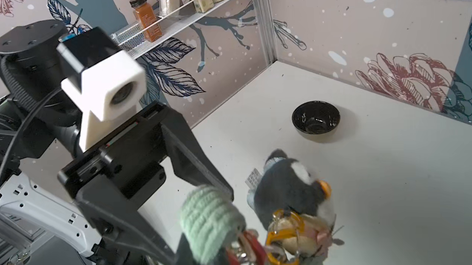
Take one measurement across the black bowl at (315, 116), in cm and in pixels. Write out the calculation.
Actual span ≈ 8.4 cm
Opposite edges: (316, 101), (316, 134)
Apparent span = 134 - 101 = 33 px
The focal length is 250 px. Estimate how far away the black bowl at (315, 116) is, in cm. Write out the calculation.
Depth = focal length * actual span / apparent span = 250 * 8.4 / 33 = 63.6 cm
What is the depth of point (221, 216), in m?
0.089
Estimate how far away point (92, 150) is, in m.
0.206
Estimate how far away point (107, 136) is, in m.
0.214
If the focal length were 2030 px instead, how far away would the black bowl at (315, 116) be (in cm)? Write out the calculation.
Depth = focal length * actual span / apparent span = 2030 * 8.4 / 33 = 516.7 cm
